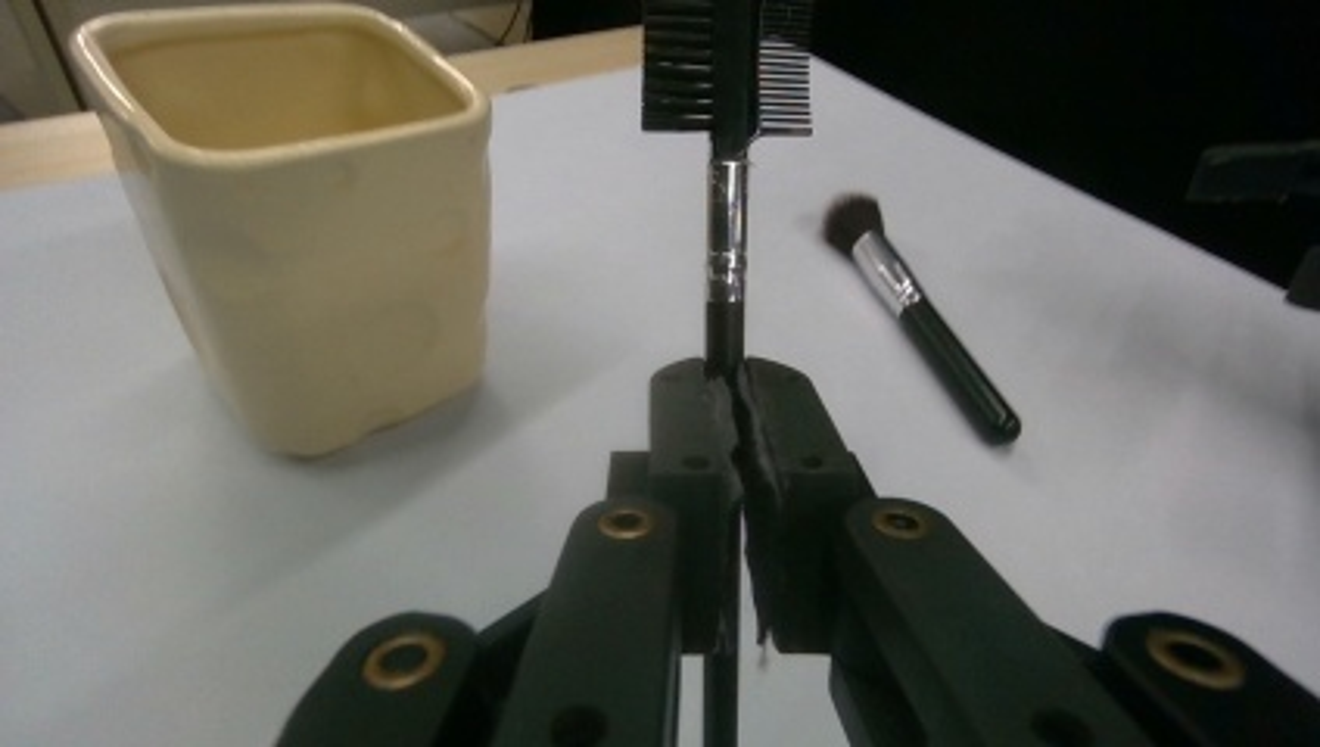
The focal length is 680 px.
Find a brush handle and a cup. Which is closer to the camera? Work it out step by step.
Brush handle: at (988, 412), depth ~ 28.0 cm
Cup: at (300, 126), depth ~ 21.5 cm
Compare the depths: 21.5 < 28.0
Closer to the camera: cup
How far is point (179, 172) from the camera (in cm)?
13.9
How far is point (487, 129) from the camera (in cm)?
18.0
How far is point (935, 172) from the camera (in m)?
0.466
